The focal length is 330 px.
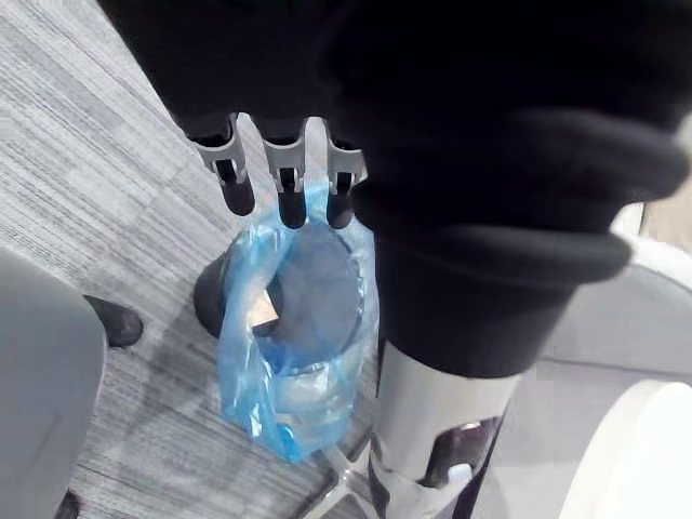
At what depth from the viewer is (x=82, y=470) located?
0.475 meters

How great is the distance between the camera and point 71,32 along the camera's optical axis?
0.485 meters

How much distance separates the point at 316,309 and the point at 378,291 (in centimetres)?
48.8

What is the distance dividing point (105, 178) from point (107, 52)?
202mm

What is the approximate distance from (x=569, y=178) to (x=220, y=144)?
4.66 inches

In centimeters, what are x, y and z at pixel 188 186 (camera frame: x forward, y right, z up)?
(57.1, -29.0, 14.2)

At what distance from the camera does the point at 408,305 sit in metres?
0.066

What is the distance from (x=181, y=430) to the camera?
0.549 metres

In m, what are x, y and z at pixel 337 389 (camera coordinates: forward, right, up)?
(0.401, -0.021, -0.150)

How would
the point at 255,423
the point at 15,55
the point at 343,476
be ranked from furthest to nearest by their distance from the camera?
1. the point at 343,476
2. the point at 15,55
3. the point at 255,423

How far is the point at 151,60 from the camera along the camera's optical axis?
6.7 cm

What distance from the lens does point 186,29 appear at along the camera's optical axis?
0.058m

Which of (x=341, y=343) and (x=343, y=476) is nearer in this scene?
(x=341, y=343)

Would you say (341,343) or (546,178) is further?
(341,343)

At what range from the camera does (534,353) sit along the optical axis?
7.0 cm

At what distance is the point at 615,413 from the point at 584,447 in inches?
1.49

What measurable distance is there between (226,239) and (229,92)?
570 mm

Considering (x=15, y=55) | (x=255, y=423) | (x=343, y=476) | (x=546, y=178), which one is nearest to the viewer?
(x=546, y=178)

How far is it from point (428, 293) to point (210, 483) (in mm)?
685

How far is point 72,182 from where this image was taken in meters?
0.483

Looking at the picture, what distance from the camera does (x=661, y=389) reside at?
276 mm

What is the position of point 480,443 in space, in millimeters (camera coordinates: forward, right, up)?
(82, 32, -44)

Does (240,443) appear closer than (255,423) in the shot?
No
